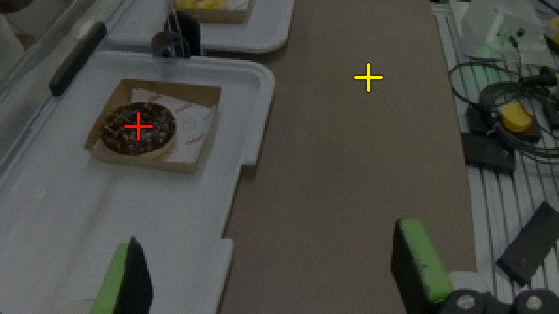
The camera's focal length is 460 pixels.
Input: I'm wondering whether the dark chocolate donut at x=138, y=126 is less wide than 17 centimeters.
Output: Yes
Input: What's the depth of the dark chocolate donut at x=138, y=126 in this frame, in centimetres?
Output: The camera is 54.3 centimeters from the dark chocolate donut at x=138, y=126.
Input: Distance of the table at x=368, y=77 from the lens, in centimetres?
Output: The depth is 63.3 centimeters.
